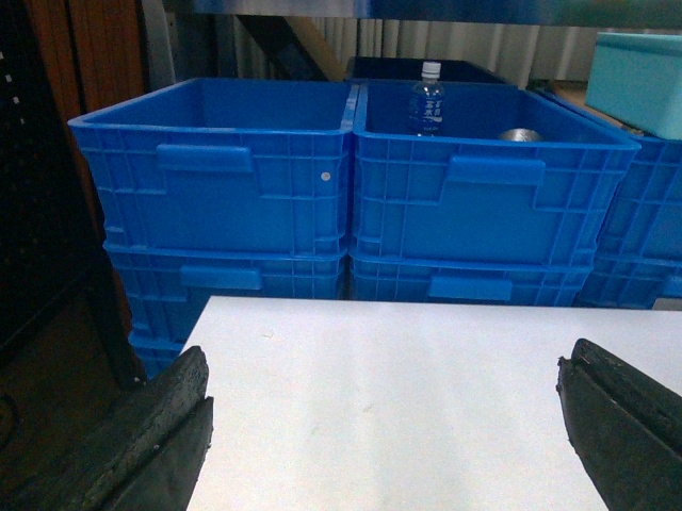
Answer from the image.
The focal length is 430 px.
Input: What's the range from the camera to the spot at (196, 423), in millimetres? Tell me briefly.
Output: The z-distance from the camera to the spot at (196, 423) is 93 millimetres.
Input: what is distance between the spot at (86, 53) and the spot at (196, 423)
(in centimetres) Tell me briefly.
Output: The 3D distance between the spot at (86, 53) and the spot at (196, 423) comes to 92.5 centimetres.
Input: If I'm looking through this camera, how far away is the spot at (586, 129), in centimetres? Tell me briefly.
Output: The distance between the lens and the spot at (586, 129) is 56.7 centimetres.
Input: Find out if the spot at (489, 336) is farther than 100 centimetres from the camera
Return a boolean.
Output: false
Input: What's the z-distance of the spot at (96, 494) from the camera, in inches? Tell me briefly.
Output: In camera coordinates, the spot at (96, 494) has a depth of 2.5 inches.
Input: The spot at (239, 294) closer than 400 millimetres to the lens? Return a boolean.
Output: false
